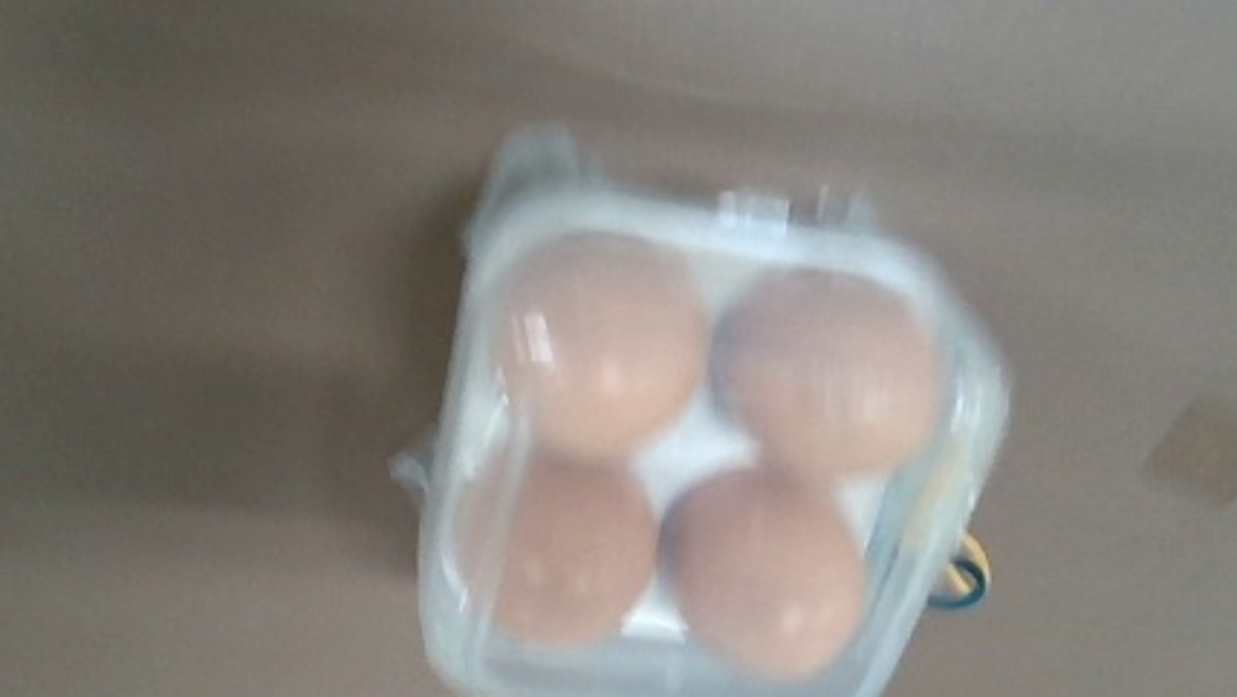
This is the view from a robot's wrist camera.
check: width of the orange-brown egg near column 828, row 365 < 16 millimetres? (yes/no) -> No.
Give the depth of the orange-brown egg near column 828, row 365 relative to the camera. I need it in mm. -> 205
